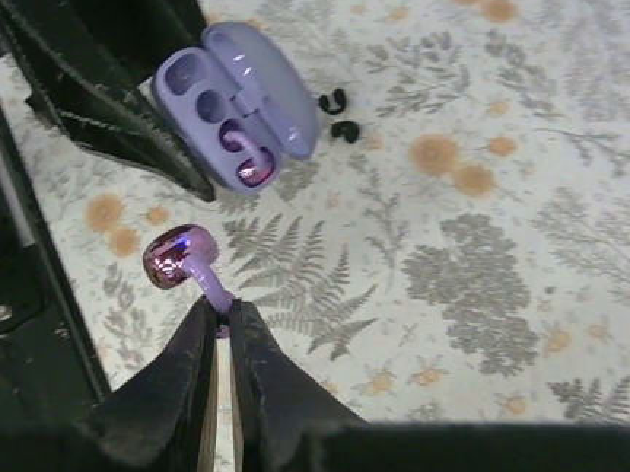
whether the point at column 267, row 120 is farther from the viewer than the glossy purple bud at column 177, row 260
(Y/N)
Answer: Y
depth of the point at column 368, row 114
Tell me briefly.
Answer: Somewhere near 581 millimeters.
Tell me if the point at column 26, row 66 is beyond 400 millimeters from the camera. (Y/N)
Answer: N
